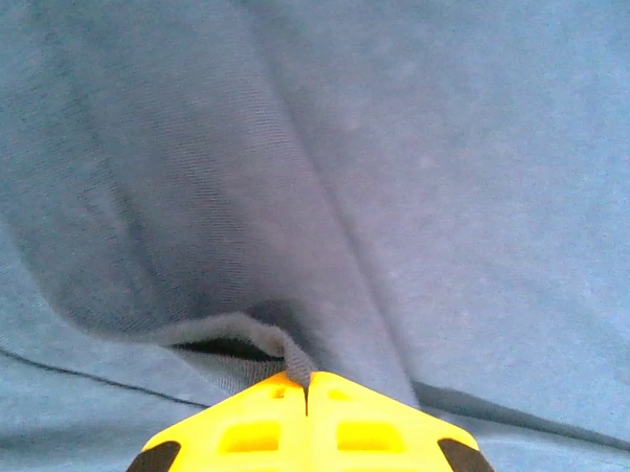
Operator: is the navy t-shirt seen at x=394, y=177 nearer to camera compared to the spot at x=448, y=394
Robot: yes
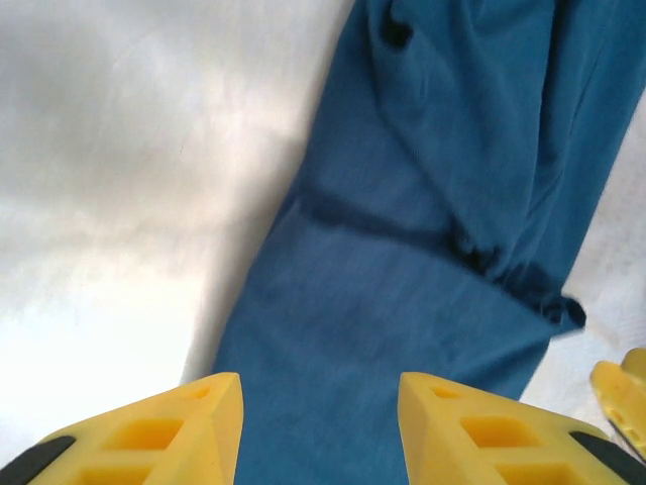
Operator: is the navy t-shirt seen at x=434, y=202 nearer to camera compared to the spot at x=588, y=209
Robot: yes
